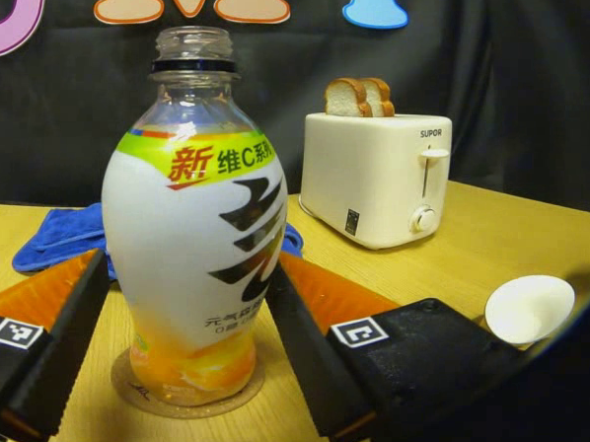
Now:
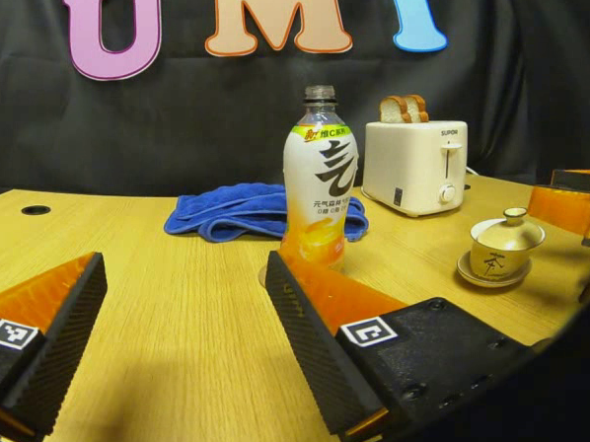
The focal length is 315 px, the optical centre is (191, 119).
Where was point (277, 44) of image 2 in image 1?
[190, 10]
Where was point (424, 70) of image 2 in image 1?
[380, 50]
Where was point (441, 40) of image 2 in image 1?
[401, 17]
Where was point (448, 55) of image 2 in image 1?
[409, 35]
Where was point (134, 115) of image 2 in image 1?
[8, 102]
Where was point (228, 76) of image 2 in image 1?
[125, 50]
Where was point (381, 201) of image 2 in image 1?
[328, 225]
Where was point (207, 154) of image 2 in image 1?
[95, 151]
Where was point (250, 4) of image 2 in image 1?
out of view
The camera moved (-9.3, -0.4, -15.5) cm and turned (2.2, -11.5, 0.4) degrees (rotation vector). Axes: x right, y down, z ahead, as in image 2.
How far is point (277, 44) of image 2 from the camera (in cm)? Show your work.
In image 1: (190, 10)
Lens distortion: too large to triangulate
Depth ≈ 66.7 cm
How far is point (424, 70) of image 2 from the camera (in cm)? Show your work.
In image 1: (380, 50)
Lens distortion: too large to triangulate
Depth ≈ 63.7 cm
